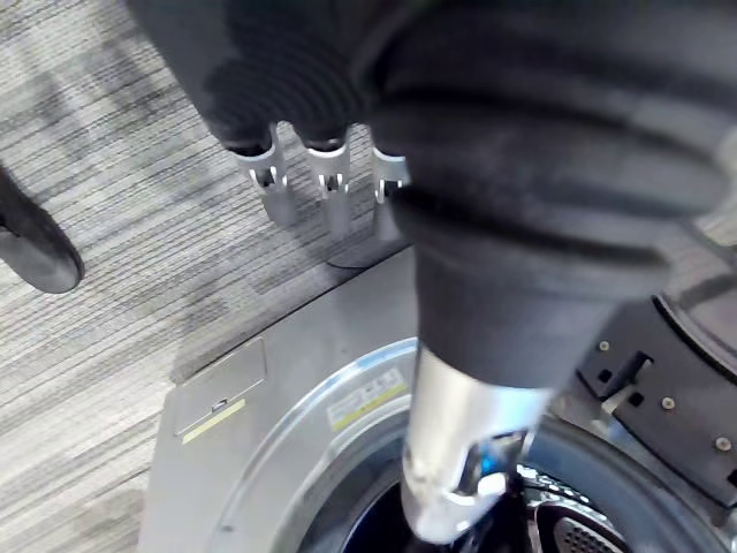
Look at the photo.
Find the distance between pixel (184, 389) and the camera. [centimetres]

Around 51.4 centimetres

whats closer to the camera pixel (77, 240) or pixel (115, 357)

Pixel (77, 240)

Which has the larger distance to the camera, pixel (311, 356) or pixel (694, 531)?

Pixel (311, 356)

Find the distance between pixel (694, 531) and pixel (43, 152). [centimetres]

Around 64.2 centimetres

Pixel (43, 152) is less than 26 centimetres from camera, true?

Nope

